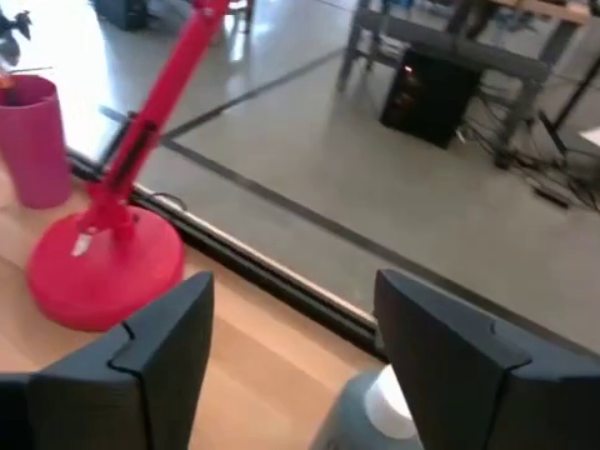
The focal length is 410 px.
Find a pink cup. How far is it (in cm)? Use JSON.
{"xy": [26, 123], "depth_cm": 38.6}
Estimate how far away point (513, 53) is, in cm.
224.7
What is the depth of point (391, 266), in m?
1.669
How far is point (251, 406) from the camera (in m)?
0.327
